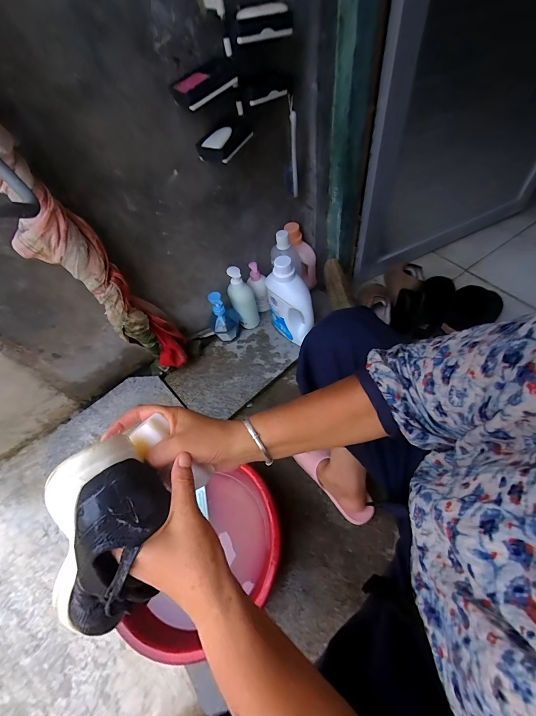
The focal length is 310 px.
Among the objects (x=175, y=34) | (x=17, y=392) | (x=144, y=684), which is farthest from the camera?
(x=17, y=392)

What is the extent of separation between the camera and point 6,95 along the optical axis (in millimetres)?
490

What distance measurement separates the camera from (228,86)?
0.592 meters

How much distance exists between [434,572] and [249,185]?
885 mm

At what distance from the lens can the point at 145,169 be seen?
2.152ft

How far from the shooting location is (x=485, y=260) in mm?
1162

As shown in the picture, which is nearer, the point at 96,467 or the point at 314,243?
the point at 96,467

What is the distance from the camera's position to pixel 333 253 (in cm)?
100.2

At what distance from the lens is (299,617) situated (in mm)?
637

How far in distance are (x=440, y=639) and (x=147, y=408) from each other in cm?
34.1

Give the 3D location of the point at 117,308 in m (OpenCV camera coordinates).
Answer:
(-0.362, -0.118, 0.736)

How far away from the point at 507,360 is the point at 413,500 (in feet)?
0.532

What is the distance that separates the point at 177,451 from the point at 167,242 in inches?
25.25

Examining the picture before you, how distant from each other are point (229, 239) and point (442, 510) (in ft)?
2.764

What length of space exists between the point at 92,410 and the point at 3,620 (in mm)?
519

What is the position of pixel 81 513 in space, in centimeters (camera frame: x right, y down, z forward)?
(-15.4, 12.8, 25.3)

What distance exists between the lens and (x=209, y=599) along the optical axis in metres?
0.238

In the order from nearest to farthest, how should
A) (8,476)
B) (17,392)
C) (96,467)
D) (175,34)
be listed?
1. (96,467)
2. (175,34)
3. (17,392)
4. (8,476)

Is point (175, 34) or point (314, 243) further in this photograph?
point (314, 243)

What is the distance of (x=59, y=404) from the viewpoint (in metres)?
0.922

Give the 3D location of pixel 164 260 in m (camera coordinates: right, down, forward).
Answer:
(-0.277, -0.261, 0.820)

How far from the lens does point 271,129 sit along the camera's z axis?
0.719 meters

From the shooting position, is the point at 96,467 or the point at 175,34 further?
the point at 175,34
